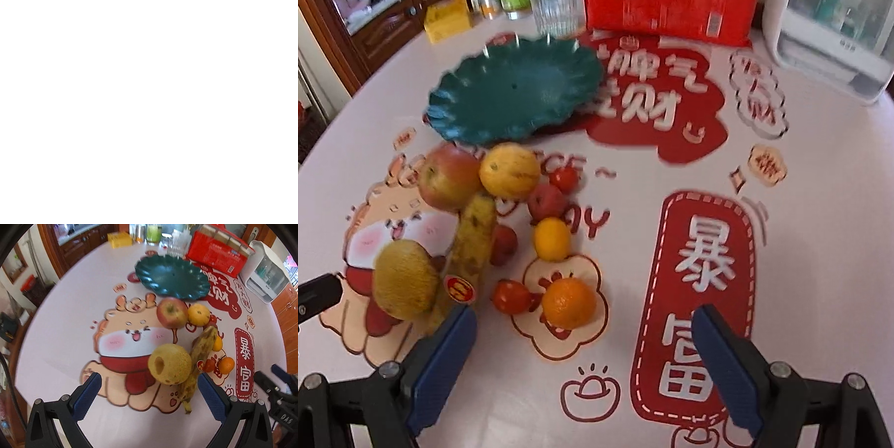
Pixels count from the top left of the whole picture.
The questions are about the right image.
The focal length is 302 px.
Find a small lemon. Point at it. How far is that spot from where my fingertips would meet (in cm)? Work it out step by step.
Where the fingertips would meet: pixel (586, 306), depth ≈ 12.9 cm
Small lemon: pixel (552, 238), depth ≈ 23.9 cm
Ahead = object depth − fingertip depth = 23.9 − 12.9 = 11.0 cm
Right of the fingertips ≈ -2.6 cm
Down from the fingertips ≈ -2.5 cm
Straight-line distance = √(ahead² + right² + down²) = √(11.0² + (-2.6)² + (-2.5)²) = 11.6 cm
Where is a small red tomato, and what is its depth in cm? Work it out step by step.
Pixel: (512, 297)
Opposite edges: (493, 291), (531, 305)
Size in the image = √((531 − 493)² + (305 − 291)²) = 40 px
True size ≈ 3.2 cm
Distance from the camera = focal length × true size ÷ size in the image = 302 × 3.2 ÷ 40 = 24.2 cm
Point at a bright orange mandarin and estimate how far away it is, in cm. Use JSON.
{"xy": [568, 304], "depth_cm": 20.5}
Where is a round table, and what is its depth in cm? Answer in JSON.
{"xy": [830, 279], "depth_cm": 22.2}
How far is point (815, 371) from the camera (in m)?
0.185
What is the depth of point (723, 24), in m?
0.374
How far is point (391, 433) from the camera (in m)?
0.049
